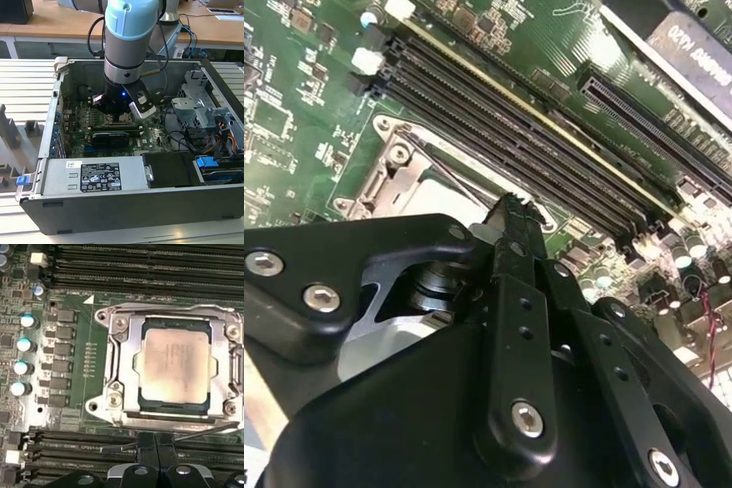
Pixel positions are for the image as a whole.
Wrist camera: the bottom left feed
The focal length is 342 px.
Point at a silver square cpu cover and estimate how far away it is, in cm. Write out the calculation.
Pixel: (122, 365)
Edge pixels: (105, 364), (242, 369)
Size in pixels = √((242 − 105)² + (369 − 364)²) = 137 px
Physical size ≈ 8.2 cm
Distance from the camera = focal length × physical size ÷ size in pixels = 342 × 8.2 ÷ 137 = 20.5 cm
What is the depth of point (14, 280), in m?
0.22
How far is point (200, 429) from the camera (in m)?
0.20
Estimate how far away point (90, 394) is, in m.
0.21
